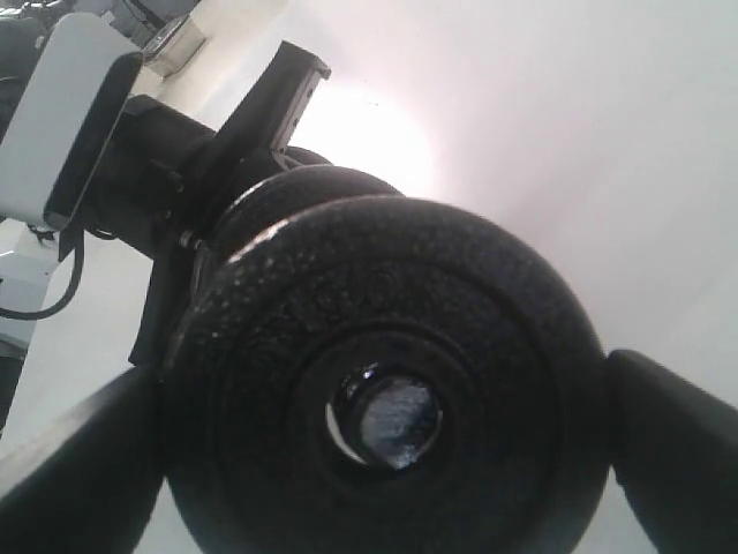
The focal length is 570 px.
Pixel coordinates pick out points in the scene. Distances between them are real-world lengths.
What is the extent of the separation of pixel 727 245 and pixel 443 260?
0.18 m

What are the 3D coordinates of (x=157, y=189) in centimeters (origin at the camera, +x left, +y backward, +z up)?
(9.9, -26.9, 3.0)

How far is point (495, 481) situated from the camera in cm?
9.7

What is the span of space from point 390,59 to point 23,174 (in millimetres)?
390

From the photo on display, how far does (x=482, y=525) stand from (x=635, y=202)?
0.21 metres

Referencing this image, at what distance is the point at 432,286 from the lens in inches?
3.74

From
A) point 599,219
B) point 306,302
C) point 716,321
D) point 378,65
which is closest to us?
point 306,302

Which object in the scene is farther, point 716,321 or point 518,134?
point 518,134

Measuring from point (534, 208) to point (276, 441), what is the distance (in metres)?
0.24

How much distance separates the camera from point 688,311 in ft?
0.72

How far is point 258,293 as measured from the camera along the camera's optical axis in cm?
9.3

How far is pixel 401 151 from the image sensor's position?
433 millimetres

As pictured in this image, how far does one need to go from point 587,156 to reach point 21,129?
263mm

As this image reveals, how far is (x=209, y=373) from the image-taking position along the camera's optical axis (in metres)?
0.09

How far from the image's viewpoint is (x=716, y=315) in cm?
21.3

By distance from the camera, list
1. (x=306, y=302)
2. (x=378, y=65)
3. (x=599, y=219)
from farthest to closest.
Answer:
(x=378, y=65) → (x=599, y=219) → (x=306, y=302)

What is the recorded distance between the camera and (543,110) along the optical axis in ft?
1.15

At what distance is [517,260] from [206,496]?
2.54 inches

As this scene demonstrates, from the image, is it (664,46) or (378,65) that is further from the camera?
(378,65)

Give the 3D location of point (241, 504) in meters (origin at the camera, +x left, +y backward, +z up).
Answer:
(0.021, -0.095, -0.041)

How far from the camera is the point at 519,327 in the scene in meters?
0.10

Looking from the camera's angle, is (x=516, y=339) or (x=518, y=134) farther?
(x=518, y=134)

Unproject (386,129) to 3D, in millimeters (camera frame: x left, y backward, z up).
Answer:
(-16, -468, 102)
